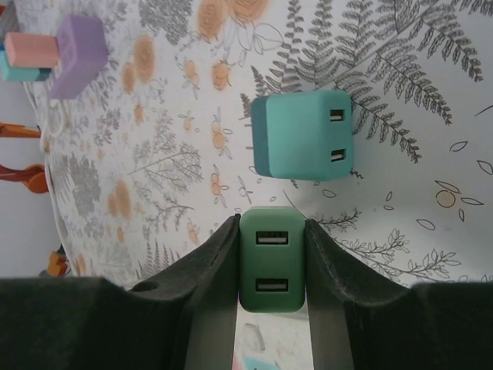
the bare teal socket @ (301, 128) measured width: 0.048 m.
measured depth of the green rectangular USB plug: 0.126 m.
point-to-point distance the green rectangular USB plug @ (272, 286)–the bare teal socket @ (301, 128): 0.069 m.
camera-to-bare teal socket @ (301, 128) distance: 0.150 m.
